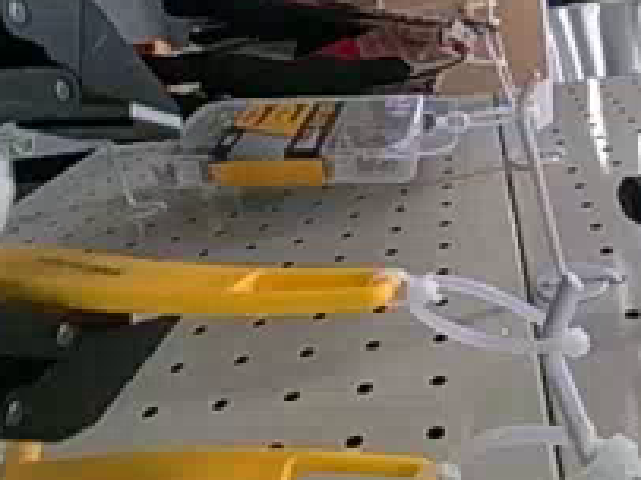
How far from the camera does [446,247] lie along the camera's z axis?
367 mm

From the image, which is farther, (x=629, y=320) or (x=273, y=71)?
(x=273, y=71)

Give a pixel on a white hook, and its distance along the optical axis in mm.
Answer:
(560, 307), 117 mm

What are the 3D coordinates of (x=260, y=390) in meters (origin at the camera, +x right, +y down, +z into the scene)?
(-0.022, 0.060, 0.289)

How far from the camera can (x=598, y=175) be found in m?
0.405

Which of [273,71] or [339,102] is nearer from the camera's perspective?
[339,102]

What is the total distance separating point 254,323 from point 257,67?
17.0 cm

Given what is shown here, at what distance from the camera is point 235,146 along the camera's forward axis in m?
0.274

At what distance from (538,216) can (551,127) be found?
17.2 centimetres

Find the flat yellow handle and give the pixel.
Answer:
(159, 285)

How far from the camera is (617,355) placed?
0.811 ft

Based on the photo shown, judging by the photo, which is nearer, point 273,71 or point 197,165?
point 197,165

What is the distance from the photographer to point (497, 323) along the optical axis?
0.287 m

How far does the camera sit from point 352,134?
26.5 cm

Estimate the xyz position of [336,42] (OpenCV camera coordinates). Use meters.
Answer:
(0.011, -0.124, 0.431)

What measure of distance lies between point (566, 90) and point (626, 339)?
0.418 metres

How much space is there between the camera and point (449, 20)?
39.6 centimetres

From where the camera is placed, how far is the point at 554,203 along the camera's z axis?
382mm

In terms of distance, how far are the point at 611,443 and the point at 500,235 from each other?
0.799ft
